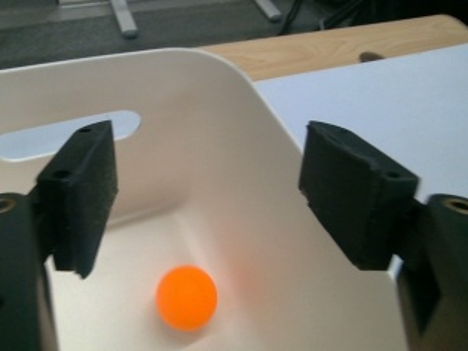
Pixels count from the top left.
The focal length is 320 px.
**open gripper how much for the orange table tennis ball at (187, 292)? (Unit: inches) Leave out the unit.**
1.7

